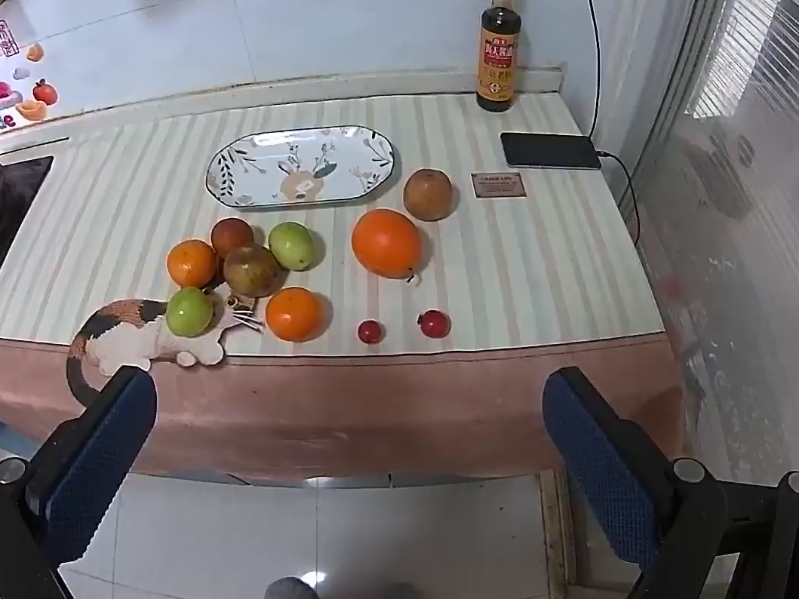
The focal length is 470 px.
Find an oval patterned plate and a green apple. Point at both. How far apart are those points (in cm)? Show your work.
Oval patterned plate: at (291, 168), depth ≈ 69.8 cm
Green apple: at (291, 243), depth ≈ 56.1 cm
Offset across the image ≈ 11.2 cm
Depth offset = 69.8 - 56.1 = 13.7 cm
Straight-line distance = √(offset across the image² + depth offset²) = √(11.2² + 13.7²) = 17.7 cm
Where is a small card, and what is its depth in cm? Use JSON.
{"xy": [488, 185], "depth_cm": 65.0}
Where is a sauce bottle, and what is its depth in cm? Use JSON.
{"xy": [501, 21], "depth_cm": 62.6}
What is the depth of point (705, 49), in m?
0.476
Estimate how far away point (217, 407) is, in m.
0.483
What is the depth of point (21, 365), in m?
0.527
